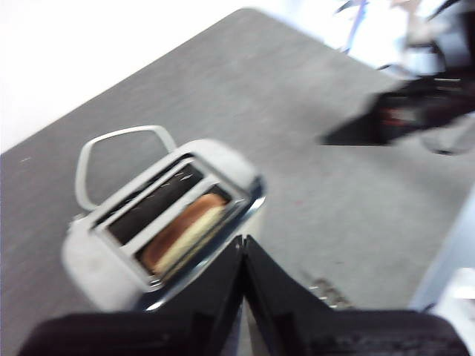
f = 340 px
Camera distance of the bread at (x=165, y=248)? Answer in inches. About 15.7 in.
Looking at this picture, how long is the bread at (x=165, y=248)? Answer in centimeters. My estimate is 12.4 cm.
